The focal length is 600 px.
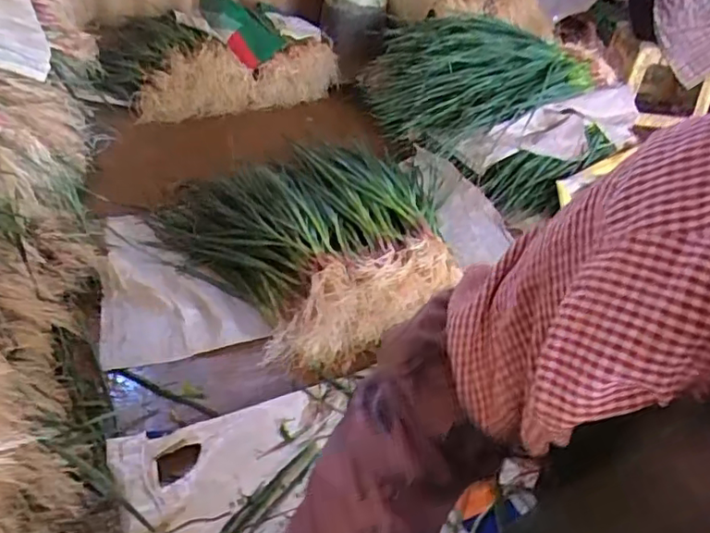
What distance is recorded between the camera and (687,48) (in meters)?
2.142

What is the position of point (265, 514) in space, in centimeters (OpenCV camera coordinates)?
(-12.0, 33.1, 80.8)

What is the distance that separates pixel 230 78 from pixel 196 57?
0.454 feet

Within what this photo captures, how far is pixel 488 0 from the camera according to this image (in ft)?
8.296

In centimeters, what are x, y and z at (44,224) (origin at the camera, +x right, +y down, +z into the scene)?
(-54.5, -7.4, 106.1)

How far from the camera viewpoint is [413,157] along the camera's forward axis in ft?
5.733

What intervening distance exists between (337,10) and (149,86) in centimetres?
102.8

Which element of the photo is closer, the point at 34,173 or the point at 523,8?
the point at 34,173

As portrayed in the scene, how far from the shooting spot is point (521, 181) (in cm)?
163.7

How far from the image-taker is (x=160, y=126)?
6.075 ft

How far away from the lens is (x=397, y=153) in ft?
5.700

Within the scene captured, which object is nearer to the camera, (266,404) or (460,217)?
(266,404)

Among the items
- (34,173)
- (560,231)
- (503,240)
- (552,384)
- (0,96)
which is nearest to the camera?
(552,384)

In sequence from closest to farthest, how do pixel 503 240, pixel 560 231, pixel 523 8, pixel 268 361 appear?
pixel 560 231 < pixel 268 361 < pixel 503 240 < pixel 523 8

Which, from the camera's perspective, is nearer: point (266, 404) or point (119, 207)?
point (266, 404)

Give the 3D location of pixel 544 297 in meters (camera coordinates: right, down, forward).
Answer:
(0.090, 0.015, 0.287)

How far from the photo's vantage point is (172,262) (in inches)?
48.73

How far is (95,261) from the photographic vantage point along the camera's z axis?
3.701 ft

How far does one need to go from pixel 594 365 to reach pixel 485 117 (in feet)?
5.208

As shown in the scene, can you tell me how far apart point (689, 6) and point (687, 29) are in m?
0.073

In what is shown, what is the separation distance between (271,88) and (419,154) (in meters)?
0.659

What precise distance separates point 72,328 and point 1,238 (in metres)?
0.179

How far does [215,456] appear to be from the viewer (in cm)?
85.5
